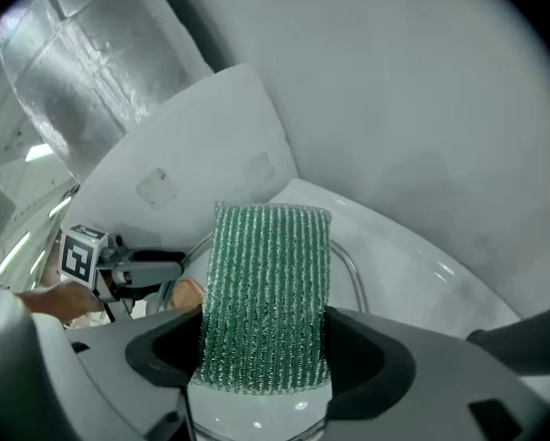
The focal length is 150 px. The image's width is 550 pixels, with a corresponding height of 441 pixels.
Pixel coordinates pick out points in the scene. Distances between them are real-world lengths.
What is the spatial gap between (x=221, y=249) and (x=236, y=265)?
13 mm

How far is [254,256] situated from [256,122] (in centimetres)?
25.7

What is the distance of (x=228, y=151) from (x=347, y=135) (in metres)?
0.189

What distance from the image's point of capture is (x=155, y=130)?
174mm

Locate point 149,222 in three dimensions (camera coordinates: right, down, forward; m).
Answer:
(-0.228, -0.001, 0.225)

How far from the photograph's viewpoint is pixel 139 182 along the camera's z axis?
0.627ft

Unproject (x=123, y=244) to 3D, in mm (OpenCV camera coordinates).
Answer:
(-264, 37, 190)

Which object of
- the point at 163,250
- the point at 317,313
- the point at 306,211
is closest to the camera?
the point at 317,313

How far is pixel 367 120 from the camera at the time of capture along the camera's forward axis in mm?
145

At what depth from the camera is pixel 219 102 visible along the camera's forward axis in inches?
8.03

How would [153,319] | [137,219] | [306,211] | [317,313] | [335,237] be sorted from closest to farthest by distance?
1. [153,319]
2. [317,313]
3. [306,211]
4. [335,237]
5. [137,219]

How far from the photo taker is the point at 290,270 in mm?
85

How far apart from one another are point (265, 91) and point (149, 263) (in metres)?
0.341

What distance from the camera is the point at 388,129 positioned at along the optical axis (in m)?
0.132

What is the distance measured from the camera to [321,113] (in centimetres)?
18.9

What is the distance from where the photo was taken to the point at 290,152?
1.014 feet

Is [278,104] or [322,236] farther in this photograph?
[278,104]

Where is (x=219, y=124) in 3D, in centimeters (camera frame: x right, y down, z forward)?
(-8.8, -16.1, 22.1)

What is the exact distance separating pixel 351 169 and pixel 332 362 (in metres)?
0.232

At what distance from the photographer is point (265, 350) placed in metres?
0.065

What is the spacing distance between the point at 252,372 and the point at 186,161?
0.910 ft

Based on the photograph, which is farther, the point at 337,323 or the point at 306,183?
the point at 306,183

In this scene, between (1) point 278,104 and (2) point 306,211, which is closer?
(2) point 306,211
